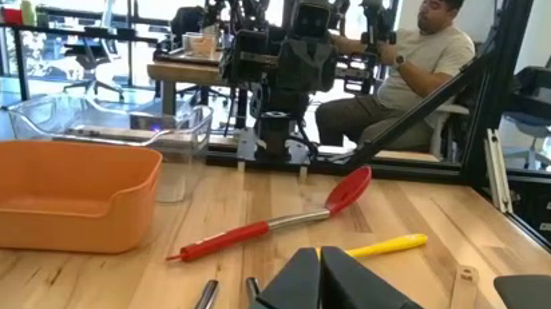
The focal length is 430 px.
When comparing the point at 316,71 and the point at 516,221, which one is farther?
the point at 516,221

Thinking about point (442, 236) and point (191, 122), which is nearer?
point (442, 236)

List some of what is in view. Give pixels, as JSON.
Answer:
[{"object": "person", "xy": [427, 55]}]

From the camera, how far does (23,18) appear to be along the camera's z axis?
11.926ft

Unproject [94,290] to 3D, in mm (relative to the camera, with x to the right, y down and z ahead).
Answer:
(-167, 126, 391)

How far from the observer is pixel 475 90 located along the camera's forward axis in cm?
73.8

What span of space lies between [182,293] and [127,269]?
0.069 meters

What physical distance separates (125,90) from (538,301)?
3916 millimetres

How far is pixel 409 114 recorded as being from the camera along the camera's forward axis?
2.441ft

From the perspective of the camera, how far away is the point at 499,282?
0.388 m

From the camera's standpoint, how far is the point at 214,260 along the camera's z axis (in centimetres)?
46.2

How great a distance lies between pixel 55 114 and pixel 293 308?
678mm

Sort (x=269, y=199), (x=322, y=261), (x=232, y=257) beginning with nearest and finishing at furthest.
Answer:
1. (x=322, y=261)
2. (x=232, y=257)
3. (x=269, y=199)

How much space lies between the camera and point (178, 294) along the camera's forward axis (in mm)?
396

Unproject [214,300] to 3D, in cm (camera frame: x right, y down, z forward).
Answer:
(-5.7, 13.6, 39.3)

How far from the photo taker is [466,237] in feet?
1.872

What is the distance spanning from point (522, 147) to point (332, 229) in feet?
11.518

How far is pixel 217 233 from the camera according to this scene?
520 millimetres
